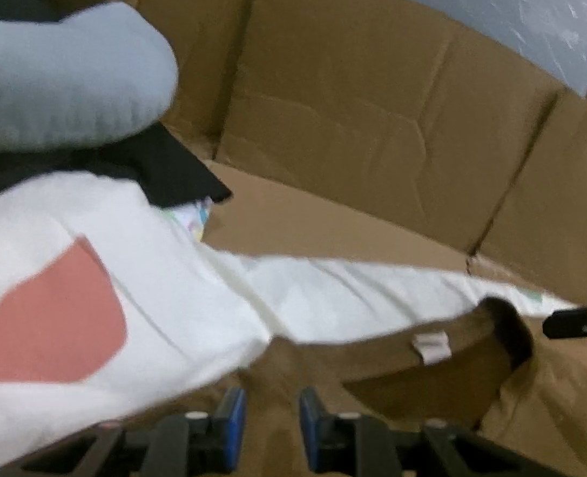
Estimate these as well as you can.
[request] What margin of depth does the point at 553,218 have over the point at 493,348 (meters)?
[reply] 0.115 m
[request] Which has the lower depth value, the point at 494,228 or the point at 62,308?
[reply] the point at 62,308
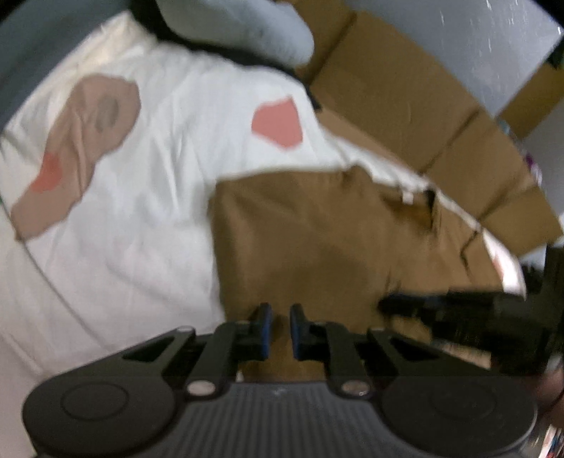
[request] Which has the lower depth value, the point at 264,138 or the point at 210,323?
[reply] the point at 210,323
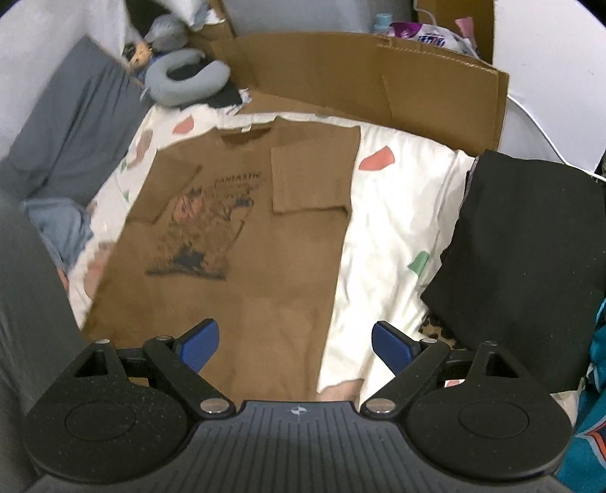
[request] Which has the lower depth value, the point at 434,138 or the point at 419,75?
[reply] the point at 419,75
